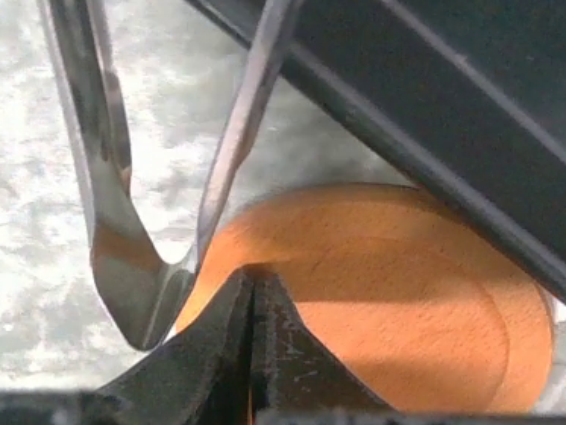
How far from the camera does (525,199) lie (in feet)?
0.388

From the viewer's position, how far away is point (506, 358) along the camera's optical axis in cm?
15.3

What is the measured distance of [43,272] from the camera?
0.548 ft

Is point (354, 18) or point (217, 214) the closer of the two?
point (354, 18)

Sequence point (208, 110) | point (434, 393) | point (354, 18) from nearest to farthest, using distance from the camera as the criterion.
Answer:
point (354, 18) < point (208, 110) < point (434, 393)

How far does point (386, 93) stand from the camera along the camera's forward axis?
0.358 ft

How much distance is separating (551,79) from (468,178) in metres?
0.029

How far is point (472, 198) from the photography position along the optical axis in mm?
111

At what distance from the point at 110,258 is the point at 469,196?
0.075 m

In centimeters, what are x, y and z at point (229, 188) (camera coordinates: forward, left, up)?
(14.6, 1.2, 0.5)

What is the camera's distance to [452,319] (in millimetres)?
150

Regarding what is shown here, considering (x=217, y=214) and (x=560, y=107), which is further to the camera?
(x=217, y=214)

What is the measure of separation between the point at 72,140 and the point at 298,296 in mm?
60

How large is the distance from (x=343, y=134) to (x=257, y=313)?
0.043m

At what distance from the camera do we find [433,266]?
143mm

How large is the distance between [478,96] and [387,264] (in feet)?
0.137

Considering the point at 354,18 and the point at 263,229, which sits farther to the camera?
the point at 263,229

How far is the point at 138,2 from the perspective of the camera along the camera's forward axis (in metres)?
0.126

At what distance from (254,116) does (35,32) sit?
0.156 feet

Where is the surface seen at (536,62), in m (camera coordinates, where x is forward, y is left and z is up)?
(0.122, -0.047, 0.028)

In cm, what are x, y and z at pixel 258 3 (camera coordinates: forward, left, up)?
(10.2, 0.4, 3.2)

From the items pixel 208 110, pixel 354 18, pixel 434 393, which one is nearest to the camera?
pixel 354 18

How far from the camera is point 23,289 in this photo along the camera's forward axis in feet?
0.561
